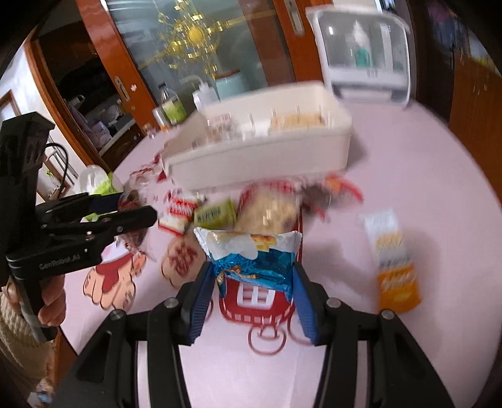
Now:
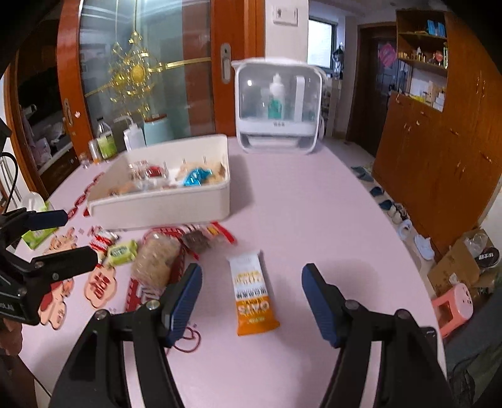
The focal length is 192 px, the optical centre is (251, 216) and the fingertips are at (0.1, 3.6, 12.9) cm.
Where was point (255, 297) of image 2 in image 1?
[401, 266]
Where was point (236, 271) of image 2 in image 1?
[373, 233]
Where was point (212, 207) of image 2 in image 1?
[331, 154]
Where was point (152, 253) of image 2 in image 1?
[262, 211]
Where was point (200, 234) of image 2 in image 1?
[318, 189]
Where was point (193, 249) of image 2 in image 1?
[314, 207]
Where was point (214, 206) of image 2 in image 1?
[335, 153]
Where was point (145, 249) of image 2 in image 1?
[249, 208]
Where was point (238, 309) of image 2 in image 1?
[384, 283]
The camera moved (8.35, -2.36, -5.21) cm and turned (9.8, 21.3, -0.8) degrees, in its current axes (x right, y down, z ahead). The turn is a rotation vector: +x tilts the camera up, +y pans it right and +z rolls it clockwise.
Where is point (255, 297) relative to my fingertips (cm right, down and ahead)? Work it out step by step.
In image 1: (401, 266)
Lens distortion: too large to triangulate
Depth ≈ 23.0 cm
Right of the camera ≈ 0.5 cm
Down from the camera ≈ 10.4 cm
From the fingertips = (right, down, depth) - fingertips = (0.5, 10.4, 23.0) - (0.1, 3.6, 12.9) = (0.4, 6.8, 10.1) cm
Would closing now pinch that exact spot? no
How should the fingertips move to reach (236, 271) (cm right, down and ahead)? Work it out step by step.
In image 1: (373, 233)
Lens distortion: too large to triangulate
Depth ≈ 26.2 cm
Right of the camera ≈ -2.2 cm
Down from the camera ≈ 7.7 cm
From the fingertips = (right, down, depth) - fingertips = (-2.2, 7.7, 26.2) - (0.1, 3.6, 12.9) = (-2.3, 4.1, 13.3) cm
Would closing now pinch that exact spot? no
